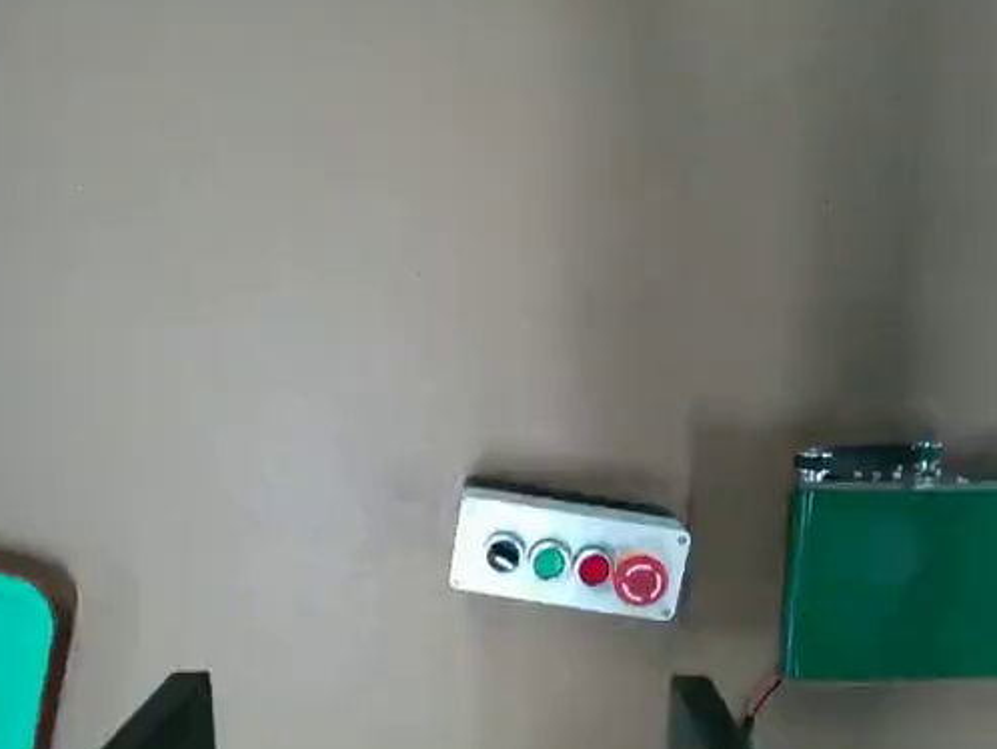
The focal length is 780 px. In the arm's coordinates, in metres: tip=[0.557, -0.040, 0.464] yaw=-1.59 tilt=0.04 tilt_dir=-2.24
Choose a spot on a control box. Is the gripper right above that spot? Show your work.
Control box: pixel (539, 545)
Spot straight below the gripper: (466, 409)
Error right in the picture: about 0.052 m
Error up in the picture: about -0.091 m
Picture right, in the arm's axes = (cos(yaw), sin(yaw)) = (cos(-1.59), sin(-1.59)) = (-0.019, -1.000)
Picture up, in the arm's axes = (-sin(yaw), cos(yaw)) = (1.000, -0.019)
Move = error right * picture right + error up * picture up = 0.052 * (-0.019, -1.000) + (-0.091) * (1.000, -0.019) = (-0.092, -0.050) m
Target = tip + move = (0.557, -0.040) + (-0.092, -0.050) = (0.465, -0.090) m
Length of the move = sqrt((-0.092)^2 + (-0.050)^2) = 0.105 m
Lined up (within 0.02 m)? 0.105 >= 0.02, so no
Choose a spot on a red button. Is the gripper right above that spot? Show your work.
Red button: pixel (641, 575)
Spot straight below the gripper: (466, 409)
Error right in the picture: about 0.123 m
Error up in the picture: about -0.110 m
Picture right, in the arm's axes = (cos(yaw), sin(yaw)) = (cos(-1.59), sin(-1.59)) = (-0.019, -1.000)
Picture up, in the arm's axes = (-sin(yaw), cos(yaw)) = (1.000, -0.019)
Move = error right * picture right + error up * picture up = 0.123 * (-0.019, -1.000) + (-0.110) * (1.000, -0.019) = (-0.112, -0.121) m
Target = tip + move = (0.557, -0.040) + (-0.112, -0.121) = (0.445, -0.161) m
Length of the move = sqrt((-0.112)^2 + (-0.121)^2) = 0.165 m
Lined up (within 0.02 m)? 0.165 >= 0.02, so no
